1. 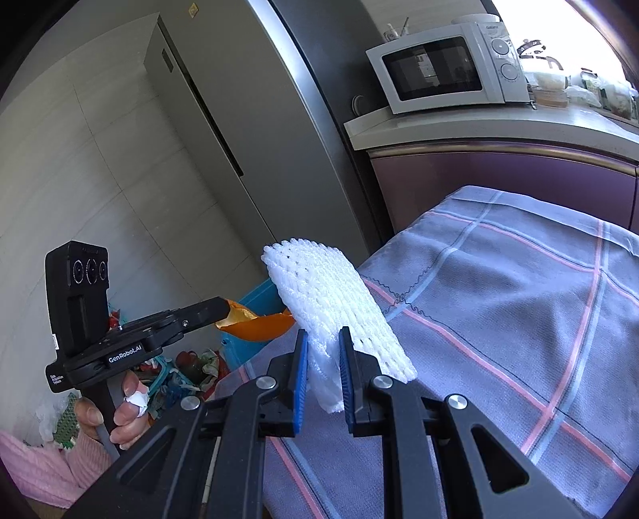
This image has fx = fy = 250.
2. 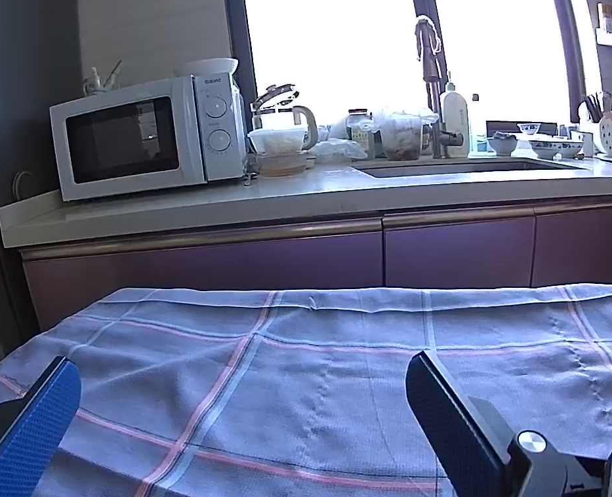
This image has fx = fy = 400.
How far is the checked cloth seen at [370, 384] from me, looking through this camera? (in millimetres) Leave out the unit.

302

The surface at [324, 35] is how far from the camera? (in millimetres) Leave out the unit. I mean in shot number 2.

1253

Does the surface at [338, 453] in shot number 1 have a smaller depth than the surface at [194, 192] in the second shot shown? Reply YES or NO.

YES

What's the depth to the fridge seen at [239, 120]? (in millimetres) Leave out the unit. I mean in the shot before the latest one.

679

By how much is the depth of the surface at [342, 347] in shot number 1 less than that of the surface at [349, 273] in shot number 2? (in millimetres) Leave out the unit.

636

